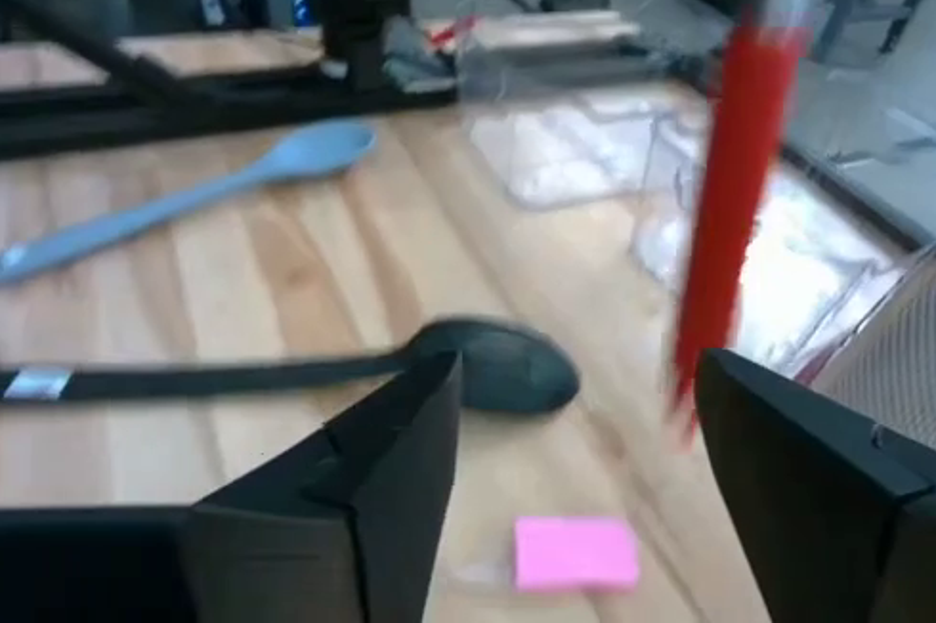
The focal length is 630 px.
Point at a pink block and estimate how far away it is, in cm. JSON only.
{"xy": [574, 553], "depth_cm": 29.7}
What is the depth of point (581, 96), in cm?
64.3
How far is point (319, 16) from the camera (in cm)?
50.9
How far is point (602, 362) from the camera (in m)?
0.39
